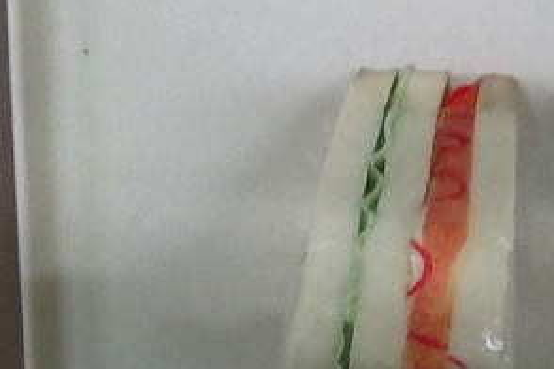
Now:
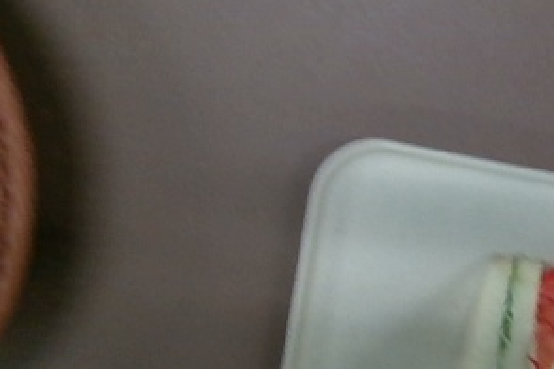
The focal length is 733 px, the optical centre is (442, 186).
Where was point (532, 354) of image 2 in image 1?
[418, 238]
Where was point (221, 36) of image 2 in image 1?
out of view
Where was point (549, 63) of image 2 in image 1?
out of view
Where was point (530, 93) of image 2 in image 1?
out of view
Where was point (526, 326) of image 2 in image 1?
[411, 186]
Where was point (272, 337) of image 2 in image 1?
[10, 244]
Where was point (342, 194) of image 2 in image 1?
out of view
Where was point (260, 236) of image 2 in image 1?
out of view
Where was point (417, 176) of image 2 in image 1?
out of view
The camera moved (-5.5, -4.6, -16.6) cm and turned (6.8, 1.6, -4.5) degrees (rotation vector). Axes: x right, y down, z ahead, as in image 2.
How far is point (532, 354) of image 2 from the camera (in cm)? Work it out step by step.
In image 1: (418, 238)
Lens distortion: small
With the camera's turn undone = (418, 238) rotated by (-6.8, -1.6, 4.5) degrees = (389, 324)
Disparity in x = 389 − 532 = -143 px
Pixels from centre = 389 − 442 = -53 px
Depth = (focal length × move right − pixels from centre × move ahead) / disparity = (733 × (-5.5) − (-53) × (-16.6)) / (-143) = (-4031.5 − 879.8) / (-143) = -4911.3 / (-143) = 34.3 cm
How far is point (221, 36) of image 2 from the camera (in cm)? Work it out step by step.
In image 1: out of view, so can't triangulate
Depth by eye ≈ 36.5 cm
